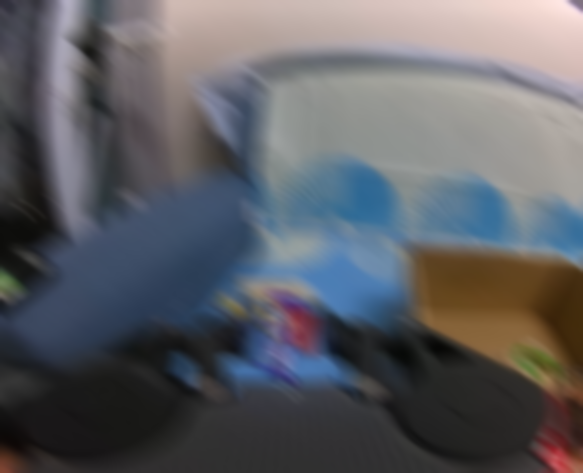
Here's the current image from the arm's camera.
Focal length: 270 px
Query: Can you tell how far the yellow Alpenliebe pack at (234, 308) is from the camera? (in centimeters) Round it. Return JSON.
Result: {"result_cm": 39}
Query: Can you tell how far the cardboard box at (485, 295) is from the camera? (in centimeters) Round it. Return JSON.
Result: {"result_cm": 31}
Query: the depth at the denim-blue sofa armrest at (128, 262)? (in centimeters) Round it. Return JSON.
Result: {"result_cm": 29}
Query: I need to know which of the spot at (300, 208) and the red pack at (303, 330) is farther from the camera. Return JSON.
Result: {"result": "spot at (300, 208)"}
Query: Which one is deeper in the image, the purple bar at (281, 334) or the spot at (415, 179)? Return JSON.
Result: {"result": "spot at (415, 179)"}
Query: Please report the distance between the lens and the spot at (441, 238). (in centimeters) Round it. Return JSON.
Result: {"result_cm": 55}
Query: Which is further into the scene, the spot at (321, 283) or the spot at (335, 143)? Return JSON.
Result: {"result": "spot at (335, 143)"}
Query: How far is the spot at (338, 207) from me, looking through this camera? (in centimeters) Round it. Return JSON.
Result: {"result_cm": 60}
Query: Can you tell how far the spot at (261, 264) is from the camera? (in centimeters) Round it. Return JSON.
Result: {"result_cm": 57}
